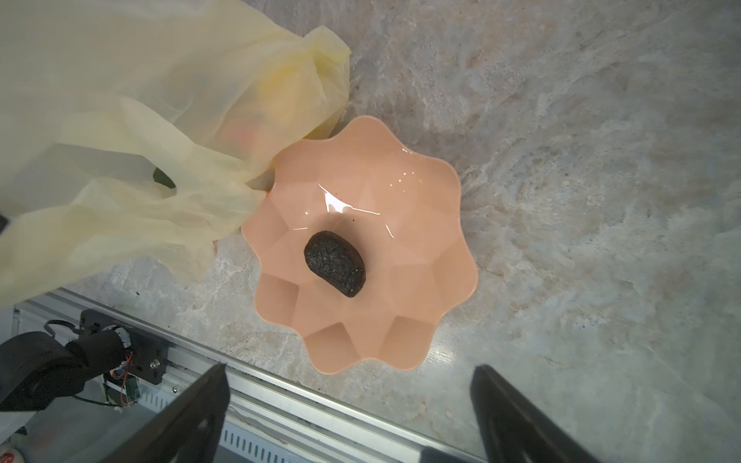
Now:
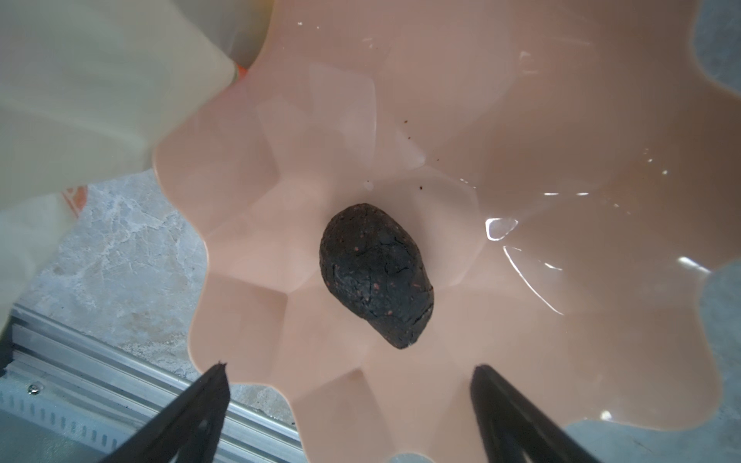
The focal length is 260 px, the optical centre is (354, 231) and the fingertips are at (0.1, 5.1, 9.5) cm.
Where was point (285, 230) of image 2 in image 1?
[293, 252]
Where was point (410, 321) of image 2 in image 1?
[347, 274]
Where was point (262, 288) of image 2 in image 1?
[285, 281]
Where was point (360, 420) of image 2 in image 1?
[341, 347]
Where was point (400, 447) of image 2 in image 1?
[362, 356]
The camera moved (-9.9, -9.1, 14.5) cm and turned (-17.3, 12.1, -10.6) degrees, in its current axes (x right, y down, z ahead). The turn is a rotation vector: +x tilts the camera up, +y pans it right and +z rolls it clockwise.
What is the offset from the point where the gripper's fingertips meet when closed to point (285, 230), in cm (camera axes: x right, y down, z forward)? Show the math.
In image 1: (293, 252)
Lens distortion: small
Corrected for the turn = (293, 252) rotated by (17.3, -12.1, 10.6) degrees = (233, 153)
Disparity in y = 153 − 230 = -77 px
Pixels from centre = 153 − 231 = -78 px
Depth = (focal length × move down − pixels from centre × move ahead) / disparity = (260 × (-9.1) − (-78) × 14.5) / (-77) = (-2366 − (-1131)) / (-77) = -1235 / (-77) = 16.0 cm
Right of the camera = (x − centre x) × depth / focal length = (285 − 354) × 16.0 / 260 = -4.2 cm
Down from the camera = (y − centre y) × depth / focal length = (230 − 231) × 16.0 / 260 = -0.1 cm
From the fingertips = (right, down, depth) − fingertips = (-4.2, -0.1, 16.0) − (0.1, 5.1, 9.5) = (-4.3, -5.2, 6.5) cm
Between the fingers? no
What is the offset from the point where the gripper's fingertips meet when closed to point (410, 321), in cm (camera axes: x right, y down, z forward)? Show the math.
In image 1: (347, 274)
Lens distortion: small
Corrected for the turn = (347, 274) rotated by (17.3, -12.1, 10.6) degrees = (290, 188)
Disparity in y = 188 − 321 = -133 px
Pixels from centre = 188 − 231 = -43 px
Depth = (focal length × move down − pixels from centre × move ahead) / disparity = (260 × (-9.1) − (-43) × 14.5) / (-133) = (-2366 − (-623.5)) / (-133) = -1742.5 / (-133) = 13.1 cm
Right of the camera ≈ 2.8 cm
Down from the camera ≈ 4.2 cm
From the fingertips = (right, down, depth) − fingertips = (2.8, 4.2, 13.1) − (0.1, 5.1, 9.5) = (2.7, -0.9, 3.6) cm
Between the fingers? no
